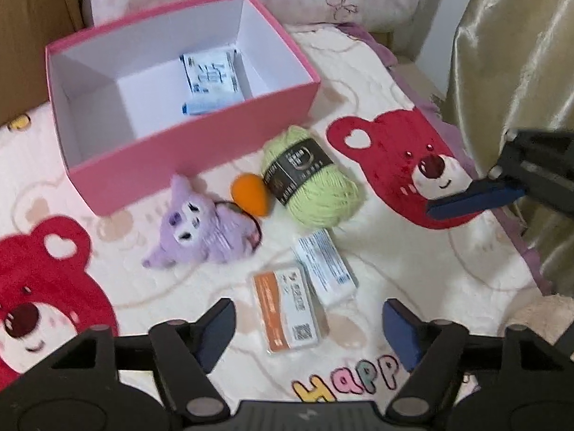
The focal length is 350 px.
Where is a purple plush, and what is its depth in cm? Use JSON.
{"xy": [199, 229], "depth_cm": 35.8}
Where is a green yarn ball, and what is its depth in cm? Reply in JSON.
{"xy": [329, 197], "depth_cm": 37.3}
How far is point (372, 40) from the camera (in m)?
0.555
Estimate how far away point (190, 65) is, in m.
0.430
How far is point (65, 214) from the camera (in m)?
0.353
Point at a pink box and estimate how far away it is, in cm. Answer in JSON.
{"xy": [115, 79], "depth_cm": 41.3}
